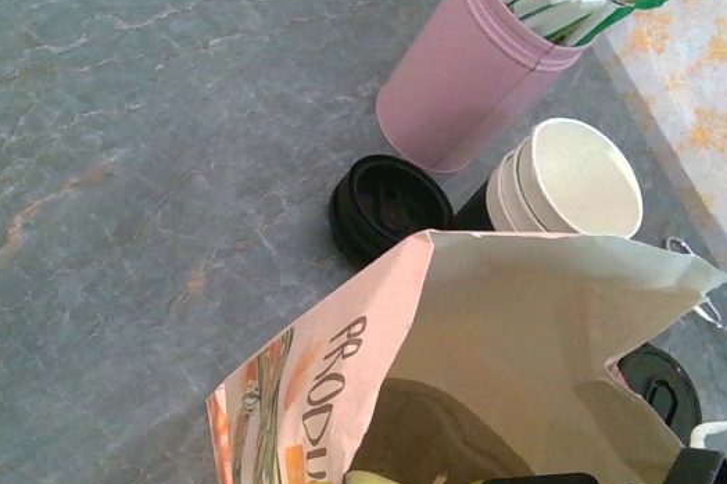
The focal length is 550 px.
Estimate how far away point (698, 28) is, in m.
0.62
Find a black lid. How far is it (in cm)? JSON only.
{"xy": [385, 199], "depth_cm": 41.7}
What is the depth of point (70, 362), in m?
0.33
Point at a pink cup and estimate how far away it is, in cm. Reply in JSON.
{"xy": [475, 67], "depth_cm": 38.2}
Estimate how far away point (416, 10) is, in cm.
55.2
